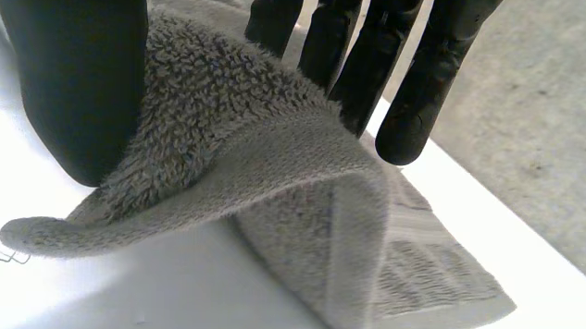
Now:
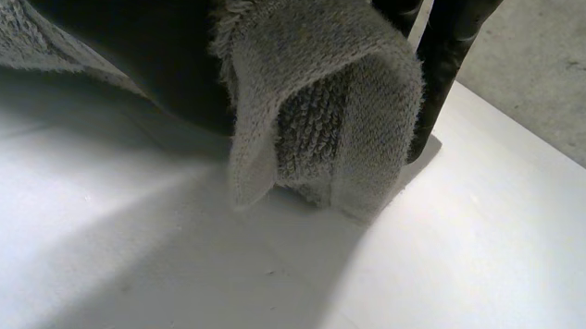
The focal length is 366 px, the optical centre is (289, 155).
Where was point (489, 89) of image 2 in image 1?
out of view
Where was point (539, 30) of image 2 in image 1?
out of view
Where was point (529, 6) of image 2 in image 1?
out of view
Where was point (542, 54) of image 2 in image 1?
out of view
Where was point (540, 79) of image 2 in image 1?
out of view
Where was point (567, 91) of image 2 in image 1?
out of view
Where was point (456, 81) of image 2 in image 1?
[547, 243]
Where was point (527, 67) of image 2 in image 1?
out of view
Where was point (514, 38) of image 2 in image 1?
out of view
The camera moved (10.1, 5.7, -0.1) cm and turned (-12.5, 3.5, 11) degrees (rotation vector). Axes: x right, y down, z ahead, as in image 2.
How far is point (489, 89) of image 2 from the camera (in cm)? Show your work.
In image 1: out of view, so can't triangulate
Depth ≈ 58.4 cm
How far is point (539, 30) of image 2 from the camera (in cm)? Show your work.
In image 1: out of view, so can't triangulate
Depth ≈ 52.6 cm
